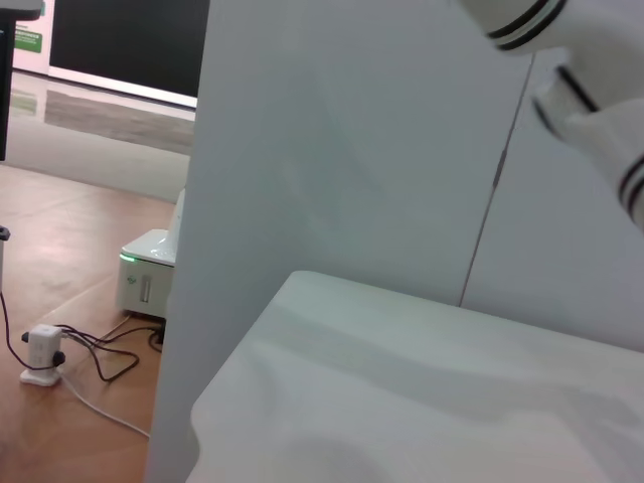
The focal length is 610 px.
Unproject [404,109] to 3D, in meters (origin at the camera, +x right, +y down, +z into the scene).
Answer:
(0.088, -0.158, 0.720)

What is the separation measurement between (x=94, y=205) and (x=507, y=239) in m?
3.048

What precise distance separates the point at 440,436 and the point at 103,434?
1.303 metres

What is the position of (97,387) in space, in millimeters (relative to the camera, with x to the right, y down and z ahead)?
(-652, 407, 1728)

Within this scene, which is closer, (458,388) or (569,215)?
(458,388)

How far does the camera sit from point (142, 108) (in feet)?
18.146

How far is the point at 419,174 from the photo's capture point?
736mm

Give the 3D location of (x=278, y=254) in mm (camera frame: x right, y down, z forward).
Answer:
(-66, 14, 785)

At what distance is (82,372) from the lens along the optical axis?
1.784 meters

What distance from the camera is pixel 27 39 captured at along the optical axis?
6027 mm

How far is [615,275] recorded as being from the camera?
73.6cm

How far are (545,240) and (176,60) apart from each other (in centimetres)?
492.9

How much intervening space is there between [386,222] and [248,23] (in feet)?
0.950

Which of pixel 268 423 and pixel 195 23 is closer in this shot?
pixel 268 423

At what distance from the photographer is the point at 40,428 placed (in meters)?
1.511

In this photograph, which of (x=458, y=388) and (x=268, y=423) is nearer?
(x=268, y=423)

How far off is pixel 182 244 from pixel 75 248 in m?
2.133

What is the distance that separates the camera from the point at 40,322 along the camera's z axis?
202.1 cm

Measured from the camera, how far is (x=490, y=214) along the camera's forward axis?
737 mm

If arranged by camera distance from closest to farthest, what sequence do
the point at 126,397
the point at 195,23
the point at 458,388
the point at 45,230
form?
the point at 458,388 → the point at 126,397 → the point at 45,230 → the point at 195,23

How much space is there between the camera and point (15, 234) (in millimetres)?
2712

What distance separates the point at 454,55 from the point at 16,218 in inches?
108.16

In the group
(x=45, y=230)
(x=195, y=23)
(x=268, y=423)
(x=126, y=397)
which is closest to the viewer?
(x=268, y=423)
